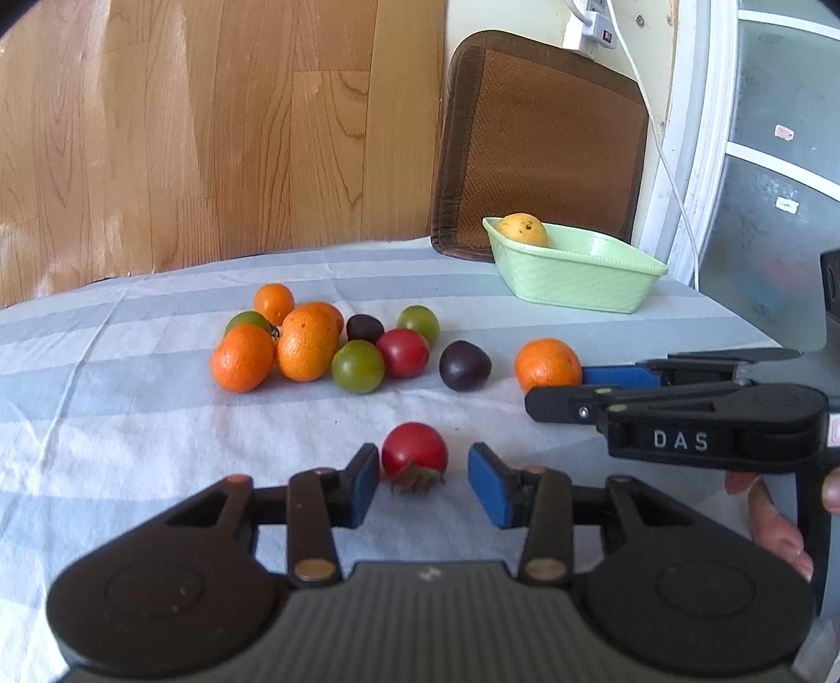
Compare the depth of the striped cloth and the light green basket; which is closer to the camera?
The striped cloth.
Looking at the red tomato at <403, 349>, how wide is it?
0.027 m.
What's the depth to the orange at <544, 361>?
0.204 m.
